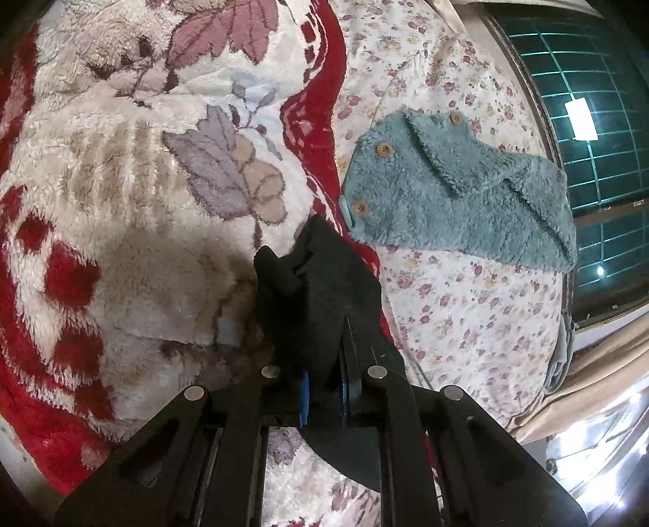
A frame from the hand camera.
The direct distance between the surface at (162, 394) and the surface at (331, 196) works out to 13 inches.
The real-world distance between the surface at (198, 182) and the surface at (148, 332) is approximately 4 inches.
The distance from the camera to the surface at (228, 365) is 5 inches.
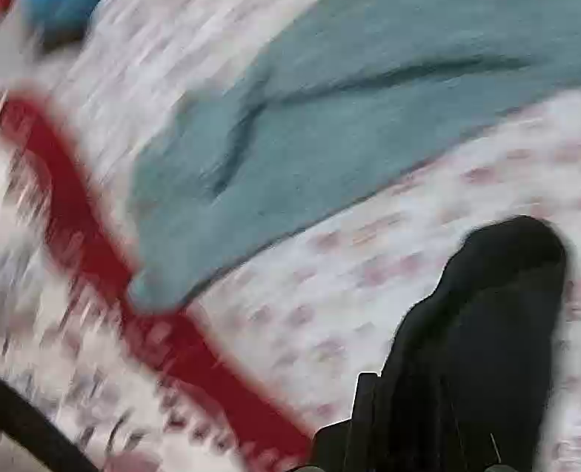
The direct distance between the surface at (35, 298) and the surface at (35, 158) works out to 11 inches.
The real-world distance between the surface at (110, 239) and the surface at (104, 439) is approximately 14 inches.
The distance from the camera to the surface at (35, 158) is 29 inches.
